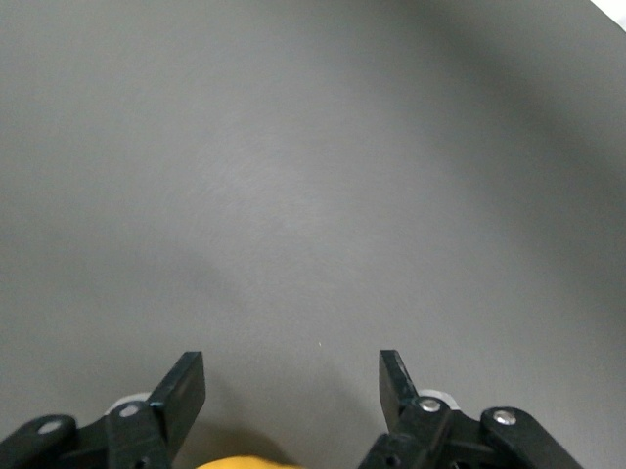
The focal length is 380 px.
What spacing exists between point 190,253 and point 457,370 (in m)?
0.193

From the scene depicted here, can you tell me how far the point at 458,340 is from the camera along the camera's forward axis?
257 millimetres

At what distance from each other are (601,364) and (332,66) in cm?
28.8

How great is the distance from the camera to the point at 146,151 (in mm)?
250

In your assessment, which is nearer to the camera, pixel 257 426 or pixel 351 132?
pixel 257 426

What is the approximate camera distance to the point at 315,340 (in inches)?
9.67

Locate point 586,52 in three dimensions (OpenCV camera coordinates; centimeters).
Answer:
(22.3, -15.4, 31.0)

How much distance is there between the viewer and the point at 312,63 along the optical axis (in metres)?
0.276

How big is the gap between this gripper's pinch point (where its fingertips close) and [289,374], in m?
0.080

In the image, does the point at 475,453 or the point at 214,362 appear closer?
the point at 475,453

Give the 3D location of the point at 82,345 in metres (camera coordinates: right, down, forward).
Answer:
(-0.141, 0.065, 0.227)

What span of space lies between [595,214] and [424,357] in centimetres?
17.4

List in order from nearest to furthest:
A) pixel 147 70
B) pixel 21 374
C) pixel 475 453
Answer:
pixel 475 453
pixel 21 374
pixel 147 70

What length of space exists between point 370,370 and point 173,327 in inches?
5.06

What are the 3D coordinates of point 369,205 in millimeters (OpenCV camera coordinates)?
(37, -23, 264)

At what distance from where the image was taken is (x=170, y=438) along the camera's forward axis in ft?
0.389

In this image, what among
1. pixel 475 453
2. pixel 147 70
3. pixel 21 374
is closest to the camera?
pixel 475 453

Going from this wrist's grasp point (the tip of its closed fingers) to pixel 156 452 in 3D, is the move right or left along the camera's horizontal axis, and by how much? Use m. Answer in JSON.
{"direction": "left", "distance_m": 0.026}

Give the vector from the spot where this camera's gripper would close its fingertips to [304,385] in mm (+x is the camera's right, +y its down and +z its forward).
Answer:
(3, 31, 76)

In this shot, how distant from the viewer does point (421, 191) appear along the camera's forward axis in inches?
10.66

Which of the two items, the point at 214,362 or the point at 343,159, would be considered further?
the point at 343,159

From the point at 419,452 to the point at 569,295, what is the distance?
0.247m

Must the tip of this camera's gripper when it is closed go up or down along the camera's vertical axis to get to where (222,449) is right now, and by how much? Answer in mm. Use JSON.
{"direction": "down", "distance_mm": 66}

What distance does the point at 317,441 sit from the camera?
0.236 m

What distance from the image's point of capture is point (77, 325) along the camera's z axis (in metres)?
0.228

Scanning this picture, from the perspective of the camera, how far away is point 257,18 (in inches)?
10.85

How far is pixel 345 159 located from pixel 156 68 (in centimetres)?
14.5
